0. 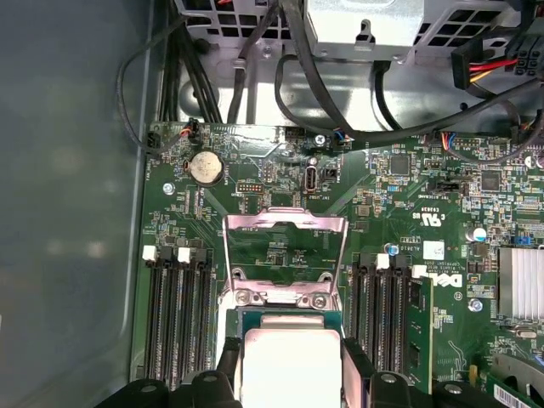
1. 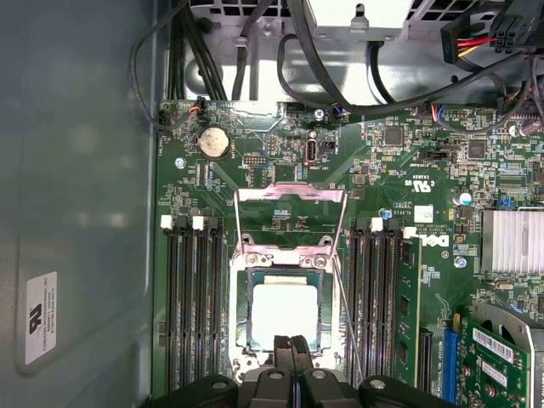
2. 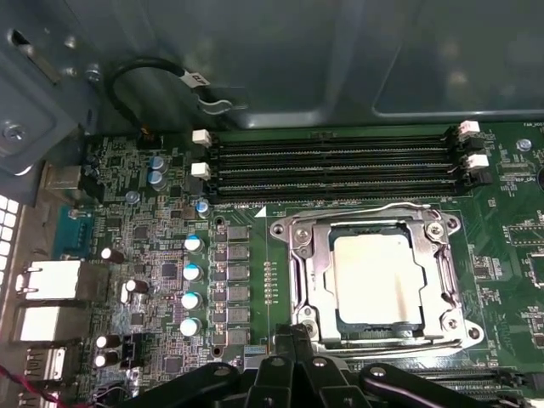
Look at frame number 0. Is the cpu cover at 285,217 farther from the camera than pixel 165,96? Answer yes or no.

no

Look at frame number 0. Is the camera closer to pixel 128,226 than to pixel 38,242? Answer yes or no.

no

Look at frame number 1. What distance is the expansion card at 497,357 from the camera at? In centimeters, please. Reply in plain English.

About 18.0 centimetres from the camera.

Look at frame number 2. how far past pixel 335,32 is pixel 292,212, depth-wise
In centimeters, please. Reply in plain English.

4.6 centimetres, approximately.

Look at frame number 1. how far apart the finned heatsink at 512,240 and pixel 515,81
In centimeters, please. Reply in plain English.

It comes to 11.4 centimetres.

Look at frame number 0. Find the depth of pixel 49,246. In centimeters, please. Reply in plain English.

12.9 centimetres or so.

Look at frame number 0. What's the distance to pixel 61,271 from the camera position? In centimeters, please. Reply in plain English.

Estimated at 13.8 centimetres.

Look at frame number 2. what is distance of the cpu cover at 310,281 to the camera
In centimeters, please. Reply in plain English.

About 16.8 centimetres from the camera.

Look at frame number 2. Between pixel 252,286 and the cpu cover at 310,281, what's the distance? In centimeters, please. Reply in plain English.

Estimated: 3.0 centimetres.

